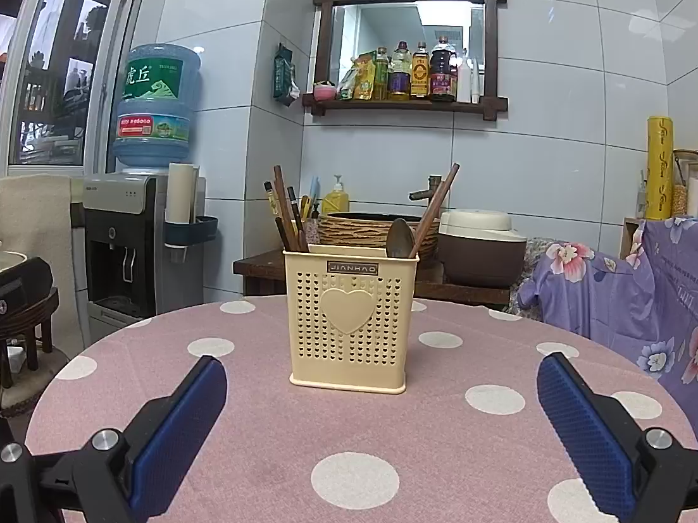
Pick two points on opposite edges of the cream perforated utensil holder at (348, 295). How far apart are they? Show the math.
Physical span ≈ 13.1 cm
Edges: (288, 313), (409, 322)
Apparent span = √((409 - 288)² + (322 - 313)²) = 121 px
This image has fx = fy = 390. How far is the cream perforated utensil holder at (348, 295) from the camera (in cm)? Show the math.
Distance from the camera = focal length × physical span / apparent span = 390 × 13.1 / 121 = 42.2 cm
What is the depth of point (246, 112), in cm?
112.1
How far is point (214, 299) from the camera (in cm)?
122.6
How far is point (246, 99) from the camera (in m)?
1.12
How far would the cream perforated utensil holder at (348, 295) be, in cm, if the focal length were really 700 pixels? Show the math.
Distance from the camera = focal length × physical span / apparent span = 700 × 13.1 / 121 = 75.8 cm
